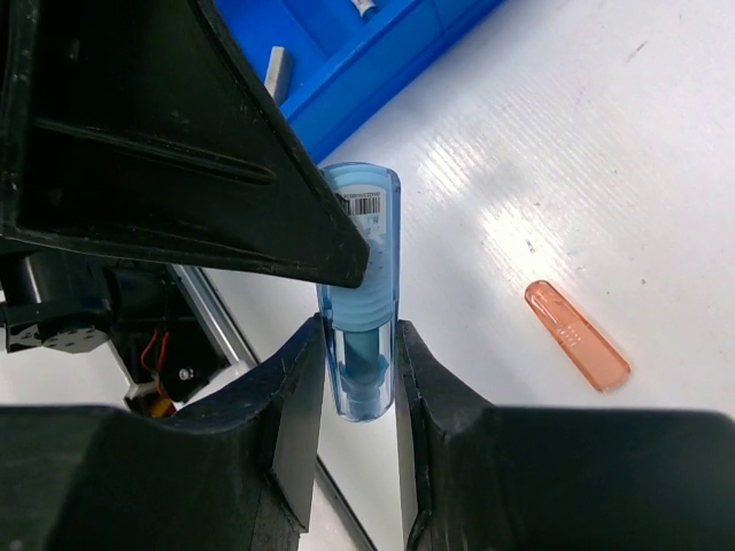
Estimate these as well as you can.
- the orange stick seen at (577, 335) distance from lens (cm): 30
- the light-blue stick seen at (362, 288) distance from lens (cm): 13
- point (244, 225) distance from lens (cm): 11
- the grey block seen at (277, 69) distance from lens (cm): 38
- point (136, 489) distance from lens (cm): 4
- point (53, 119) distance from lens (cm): 9
